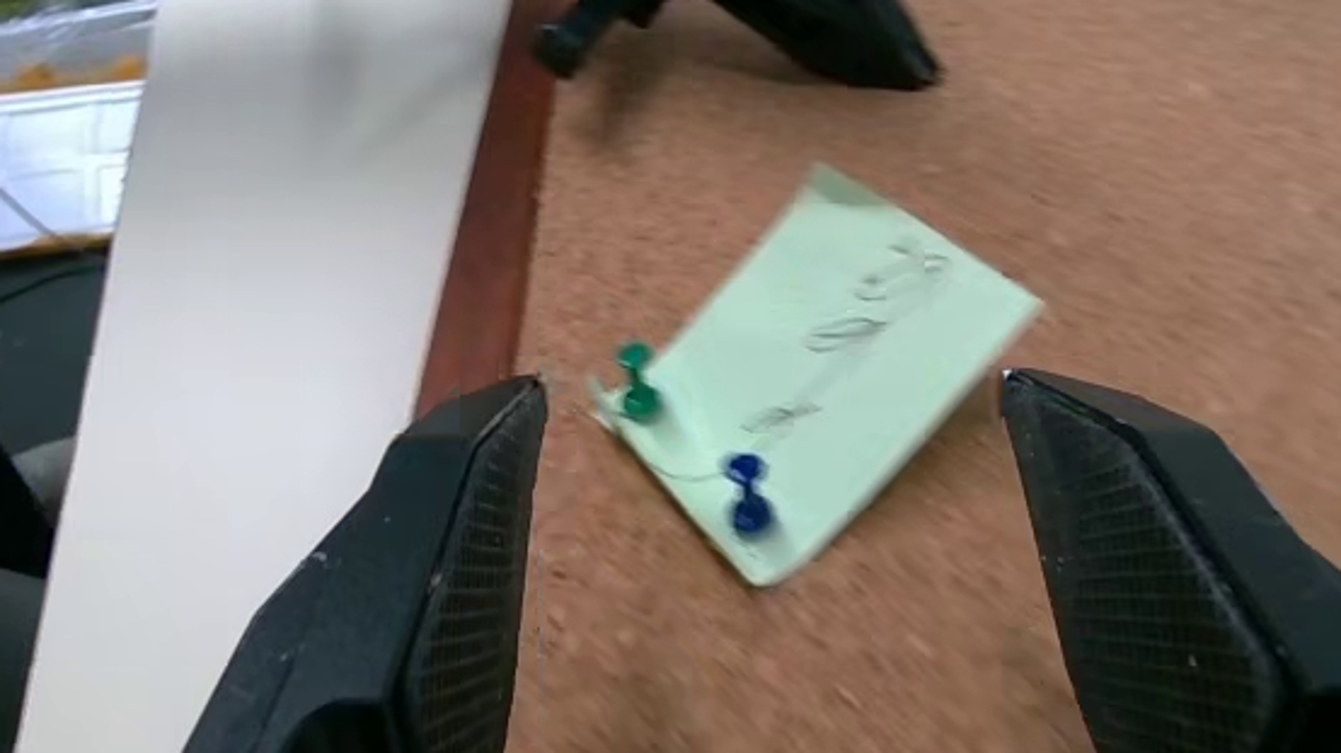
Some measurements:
Query: Suppose each object is pasted where the other one was. Is the green pushpin @ <640, 400> now to the left or right of the green note @ <850, 330>?
Result: Right.
Query: To make the green note @ <850, 330>'s bounding box enclose the green pushpin @ <640, 400> as well, do you extend it on the right or left side?
Result: Left.
